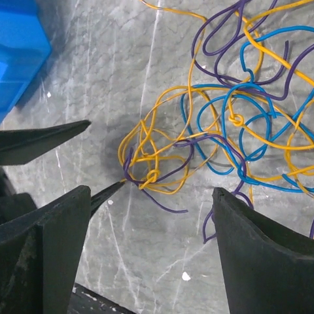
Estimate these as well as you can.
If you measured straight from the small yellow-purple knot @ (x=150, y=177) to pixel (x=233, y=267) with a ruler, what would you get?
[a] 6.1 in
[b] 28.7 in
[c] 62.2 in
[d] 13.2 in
a
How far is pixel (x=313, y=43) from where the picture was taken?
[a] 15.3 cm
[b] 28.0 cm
a
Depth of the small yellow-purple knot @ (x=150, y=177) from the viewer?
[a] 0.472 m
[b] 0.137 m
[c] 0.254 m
c
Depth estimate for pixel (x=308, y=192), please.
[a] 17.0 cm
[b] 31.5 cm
a
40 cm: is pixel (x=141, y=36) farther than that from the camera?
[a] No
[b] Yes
a
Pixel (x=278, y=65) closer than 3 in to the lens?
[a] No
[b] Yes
a
